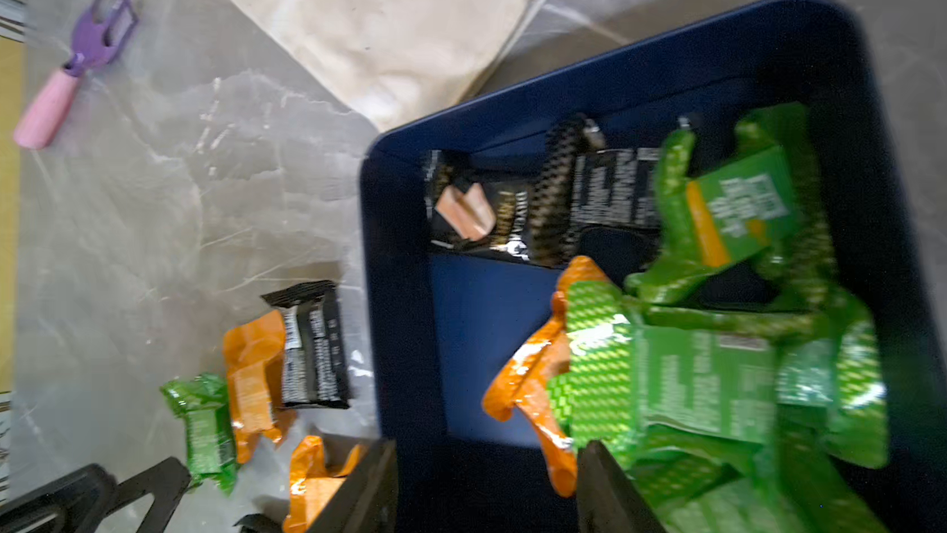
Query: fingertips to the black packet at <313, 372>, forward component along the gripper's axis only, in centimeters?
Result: 11.8
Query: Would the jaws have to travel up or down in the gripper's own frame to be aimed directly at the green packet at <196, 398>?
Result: down
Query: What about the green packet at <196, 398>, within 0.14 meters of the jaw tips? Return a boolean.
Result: False
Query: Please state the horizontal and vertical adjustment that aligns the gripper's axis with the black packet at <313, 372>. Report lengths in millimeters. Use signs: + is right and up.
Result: (-106, -88)
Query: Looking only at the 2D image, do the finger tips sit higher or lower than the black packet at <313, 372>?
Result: Lower
